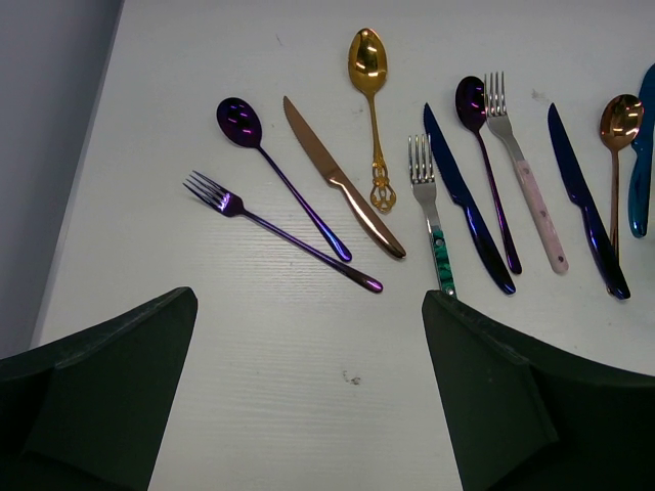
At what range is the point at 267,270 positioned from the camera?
14.79 inches

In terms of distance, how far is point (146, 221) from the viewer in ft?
1.289

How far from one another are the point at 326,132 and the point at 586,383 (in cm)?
38.6

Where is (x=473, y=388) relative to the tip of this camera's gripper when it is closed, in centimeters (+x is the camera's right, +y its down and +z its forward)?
(4.4, 1.8, -4.9)

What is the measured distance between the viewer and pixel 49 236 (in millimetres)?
401

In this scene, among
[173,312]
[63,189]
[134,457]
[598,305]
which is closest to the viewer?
[134,457]

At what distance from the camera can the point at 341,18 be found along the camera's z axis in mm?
461

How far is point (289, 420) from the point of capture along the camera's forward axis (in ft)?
1.107

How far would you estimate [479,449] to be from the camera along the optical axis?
98 mm

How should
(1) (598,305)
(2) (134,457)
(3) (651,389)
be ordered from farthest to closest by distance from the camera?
(1) (598,305) > (2) (134,457) > (3) (651,389)

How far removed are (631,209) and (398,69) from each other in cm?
27.5

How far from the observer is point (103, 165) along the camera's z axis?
413mm

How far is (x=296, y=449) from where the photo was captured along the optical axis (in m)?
0.331

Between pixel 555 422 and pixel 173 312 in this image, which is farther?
pixel 173 312

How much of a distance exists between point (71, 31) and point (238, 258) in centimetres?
32.3

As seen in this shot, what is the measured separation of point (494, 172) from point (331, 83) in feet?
0.648

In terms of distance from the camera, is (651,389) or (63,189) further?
(63,189)

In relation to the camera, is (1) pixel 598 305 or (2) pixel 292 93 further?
(2) pixel 292 93

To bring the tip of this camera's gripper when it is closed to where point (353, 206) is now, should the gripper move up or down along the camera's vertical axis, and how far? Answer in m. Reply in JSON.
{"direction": "up", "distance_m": 0.061}

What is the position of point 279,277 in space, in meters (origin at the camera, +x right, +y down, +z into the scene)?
(-0.040, 0.024, 0.373)

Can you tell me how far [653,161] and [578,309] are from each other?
0.598ft

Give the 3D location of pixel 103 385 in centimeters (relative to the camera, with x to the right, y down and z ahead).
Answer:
(-5.0, 3.0, 8.9)

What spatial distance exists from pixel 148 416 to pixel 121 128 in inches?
15.65

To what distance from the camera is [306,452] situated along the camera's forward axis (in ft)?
1.082

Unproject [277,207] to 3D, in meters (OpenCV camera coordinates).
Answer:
(-0.044, -0.044, 0.394)

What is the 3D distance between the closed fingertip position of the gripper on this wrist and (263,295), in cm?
22.6

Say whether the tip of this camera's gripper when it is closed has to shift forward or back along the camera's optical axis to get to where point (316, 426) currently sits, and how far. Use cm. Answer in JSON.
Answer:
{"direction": "forward", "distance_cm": 18.6}
